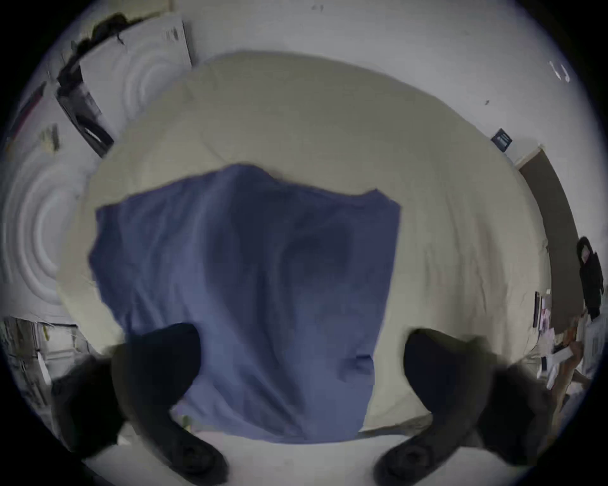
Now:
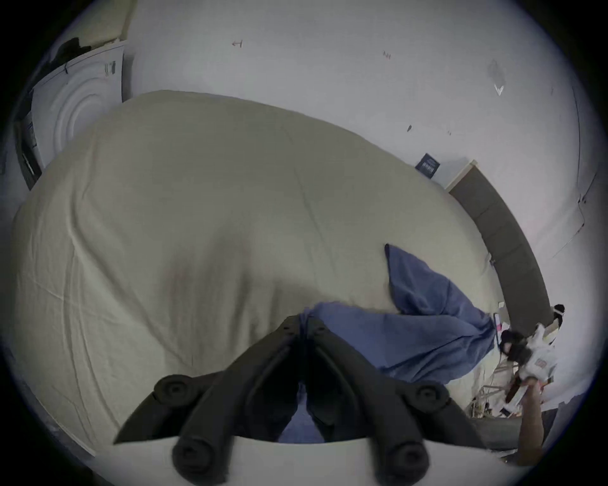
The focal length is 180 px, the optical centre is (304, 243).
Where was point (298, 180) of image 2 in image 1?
[429, 151]
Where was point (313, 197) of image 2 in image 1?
[443, 168]
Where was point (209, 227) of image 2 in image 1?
[391, 187]
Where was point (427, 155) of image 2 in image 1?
[501, 130]
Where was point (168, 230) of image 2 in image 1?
[360, 186]
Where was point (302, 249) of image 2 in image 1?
[448, 211]
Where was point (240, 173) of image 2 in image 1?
[391, 140]
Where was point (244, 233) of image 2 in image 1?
[415, 194]
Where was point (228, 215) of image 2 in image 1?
[400, 177]
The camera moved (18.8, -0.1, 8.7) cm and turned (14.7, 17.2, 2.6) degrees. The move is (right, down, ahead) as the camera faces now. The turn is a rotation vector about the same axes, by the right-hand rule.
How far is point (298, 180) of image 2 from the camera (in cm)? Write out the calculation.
Same point in image 1: (429, 151)
Lens distortion: too large to triangulate
Depth by eye ≈ 35.9 cm
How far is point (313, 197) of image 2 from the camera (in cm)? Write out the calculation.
Same point in image 1: (443, 168)
Lens distortion: too large to triangulate
Depth by eye ≈ 34.4 cm
